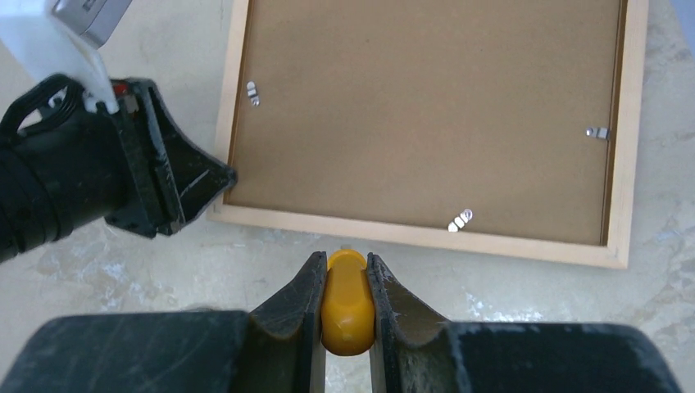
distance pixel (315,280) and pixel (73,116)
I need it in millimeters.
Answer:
That's roughly 186 millimeters.
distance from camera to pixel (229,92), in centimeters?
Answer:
The depth is 32.1 centimeters.
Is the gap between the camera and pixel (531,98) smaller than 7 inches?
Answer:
No
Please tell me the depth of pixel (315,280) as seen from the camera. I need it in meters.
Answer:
Depth: 0.110 meters.
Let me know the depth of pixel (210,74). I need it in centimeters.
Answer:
Roughly 33.7 centimeters from the viewpoint.
